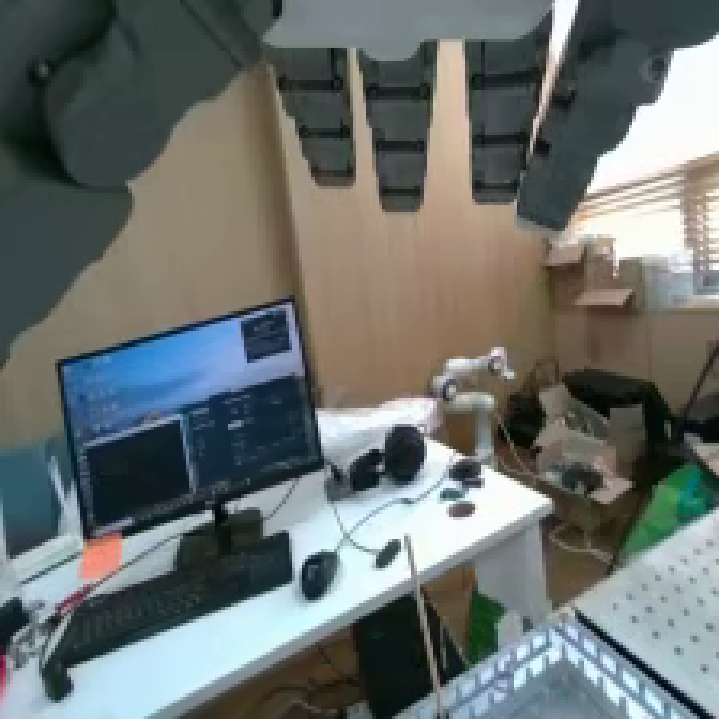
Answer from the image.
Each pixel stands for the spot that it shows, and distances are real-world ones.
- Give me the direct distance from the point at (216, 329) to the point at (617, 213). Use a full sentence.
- A straight line from the point at (216, 329) to the point at (617, 213) would be 305 centimeters long.
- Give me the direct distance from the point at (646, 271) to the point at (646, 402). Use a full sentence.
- A straight line from the point at (646, 271) to the point at (646, 402) would be 82 centimeters long.
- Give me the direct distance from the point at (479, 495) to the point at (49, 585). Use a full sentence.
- A straight line from the point at (479, 495) to the point at (49, 585) would be 105 centimeters long.
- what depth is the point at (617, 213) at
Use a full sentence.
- The camera sees the point at (617, 213) at a depth of 309 centimeters.
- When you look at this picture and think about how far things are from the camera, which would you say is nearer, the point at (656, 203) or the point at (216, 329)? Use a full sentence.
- In the depth comparison of the point at (656, 203) and the point at (216, 329), the closer one is the point at (216, 329).
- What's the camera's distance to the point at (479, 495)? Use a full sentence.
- The point at (479, 495) sits 99 centimeters from the camera.
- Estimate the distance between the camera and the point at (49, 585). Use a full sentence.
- Along the camera's viewing axis, the point at (49, 585) is 107 centimeters out.
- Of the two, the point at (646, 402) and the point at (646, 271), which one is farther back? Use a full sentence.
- Of the point at (646, 402) and the point at (646, 271), the one with the larger depth is the point at (646, 271).
